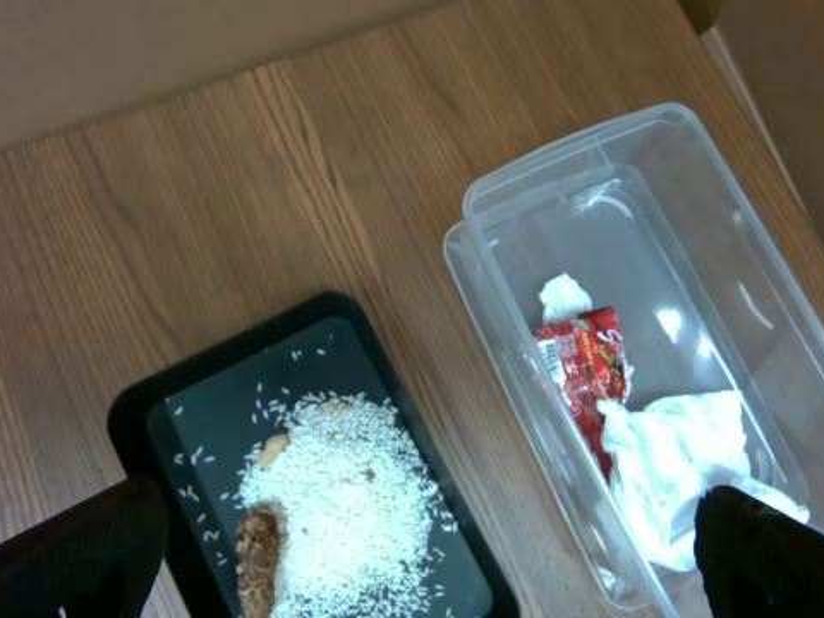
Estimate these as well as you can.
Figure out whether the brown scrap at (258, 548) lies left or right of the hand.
left
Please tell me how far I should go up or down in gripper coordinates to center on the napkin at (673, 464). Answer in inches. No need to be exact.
down: 8 in
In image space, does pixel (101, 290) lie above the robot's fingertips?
yes
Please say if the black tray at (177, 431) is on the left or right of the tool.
left
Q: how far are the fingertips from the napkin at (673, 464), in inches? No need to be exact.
14 in
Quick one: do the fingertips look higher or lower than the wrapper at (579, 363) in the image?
lower
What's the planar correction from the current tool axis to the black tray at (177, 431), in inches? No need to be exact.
left: 7 in / down: 7 in
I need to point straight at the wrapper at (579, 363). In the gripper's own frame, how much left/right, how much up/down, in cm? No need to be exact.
right: 10 cm / down: 14 cm
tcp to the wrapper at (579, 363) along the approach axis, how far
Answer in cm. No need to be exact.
27 cm
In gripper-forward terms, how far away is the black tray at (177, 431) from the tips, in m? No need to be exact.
0.25 m
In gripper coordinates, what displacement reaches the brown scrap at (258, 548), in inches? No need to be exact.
left: 5 in / down: 9 in / forward: 8 in
